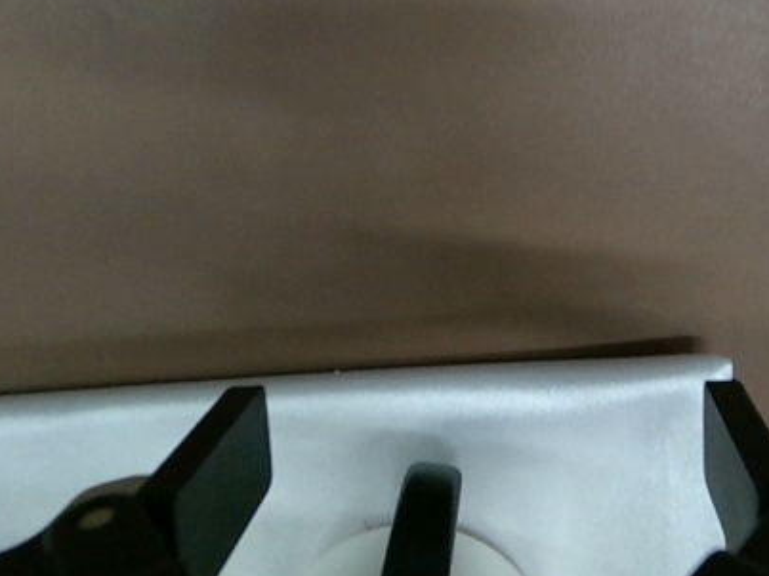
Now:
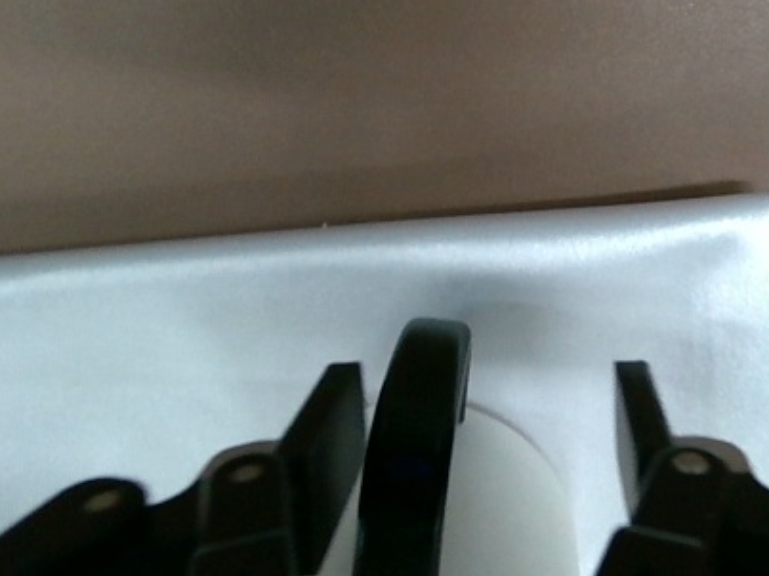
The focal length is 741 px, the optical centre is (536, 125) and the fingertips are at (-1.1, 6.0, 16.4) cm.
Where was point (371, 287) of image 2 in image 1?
[377, 434]
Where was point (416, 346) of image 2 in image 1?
[418, 492]
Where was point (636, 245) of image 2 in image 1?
[604, 397]
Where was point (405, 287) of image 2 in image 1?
[407, 434]
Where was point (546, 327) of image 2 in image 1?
[528, 470]
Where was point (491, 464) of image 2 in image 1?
out of view
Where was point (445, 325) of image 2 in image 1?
[441, 469]
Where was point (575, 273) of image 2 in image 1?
[552, 424]
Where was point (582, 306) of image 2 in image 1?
[559, 452]
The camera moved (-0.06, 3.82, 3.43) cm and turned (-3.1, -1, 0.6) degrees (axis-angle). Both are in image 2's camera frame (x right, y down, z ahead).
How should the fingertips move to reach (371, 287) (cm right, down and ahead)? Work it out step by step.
In image 1: (377, 434)
Lens distortion: small
Without the rotation = (377, 434) rotated by (3.1, 1, -0.6) degrees = (397, 388)
Parallax in y = 388 - 287 = 101 px
Pixels from centre = 388 - 125 = 263 px
Depth = (focal length * move down - pixels from centre * move ahead) / parallax = (741 * 3.82 - 263 * 3.43) / 101 = (2830.62 - 902.09) / 101 = 1928.53 / 101 = 19.1 cm
Right of the camera = (x - centre x) * depth / focal length = (371 - 536) * 19.1 / 741 = -4.3 cm
Down from the camera = (y - centre y) * depth / focal length = (287 - 125) * 19.1 / 741 = 4.2 cm
Offset = (right, down, depth) - fingertips = (-4.3, 4.2, 19.1) - (-1.1, 6.0, 16.4) = (-3.2, -1.8, 2.7) cm
Would the fingertips close on that exact spot? no
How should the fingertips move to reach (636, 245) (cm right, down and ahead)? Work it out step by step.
In image 1: (604, 397)
Lens distortion: small
Without the rotation = (604, 397) rotated by (3.1, 1, -0.6) degrees = (618, 352)
Parallax in y = 352 - 245 = 107 px
Pixels from centre = 352 - 125 = 227 px
Depth = (focal length * move down - pixels from centre * move ahead) / parallax = (741 * 3.82 - 227 * 3.43) / 107 = (2830.62 - 778.61) / 107 = 2052.01 / 107 = 19.2 cm
Right of the camera = (x - centre x) * depth / focal length = (636 - 536) * 19.2 / 741 = 2.6 cm
Down from the camera = (y - centre y) * depth / focal length = (245 - 125) * 19.2 / 741 = 3.1 cm
Offset = (right, down, depth) - fingertips = (2.6, 3.1, 19.2) - (-1.1, 6.0, 16.4) = (3.7, -2.9, 2.8) cm
Would the fingertips close on that exact spot? no
